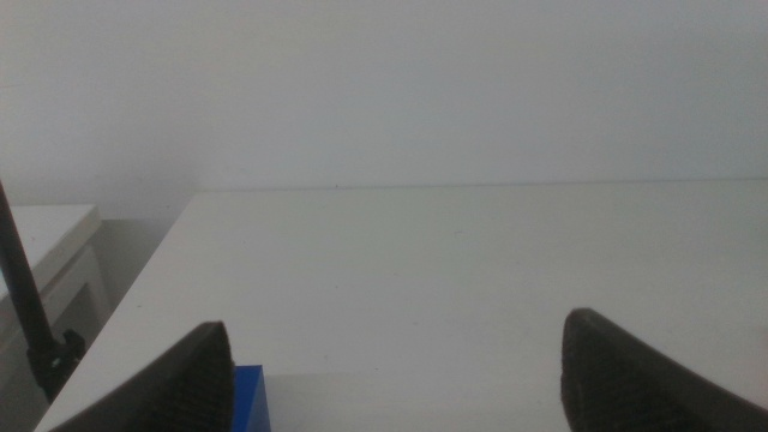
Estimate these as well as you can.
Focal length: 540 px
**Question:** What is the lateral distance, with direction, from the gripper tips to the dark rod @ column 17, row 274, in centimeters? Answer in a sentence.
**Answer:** To be in line with the dark rod @ column 17, row 274, the fingertips should slide 28.5 cm to the left.

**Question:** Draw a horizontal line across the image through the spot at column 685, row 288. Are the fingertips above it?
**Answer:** No.

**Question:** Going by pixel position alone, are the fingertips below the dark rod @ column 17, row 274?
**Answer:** Yes.

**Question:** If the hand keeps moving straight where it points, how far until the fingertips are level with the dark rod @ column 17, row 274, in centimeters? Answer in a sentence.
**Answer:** Counting only the direction the gripper points, the dark rod @ column 17, row 274 is ahead of the jaw tips by 27.6 cm.

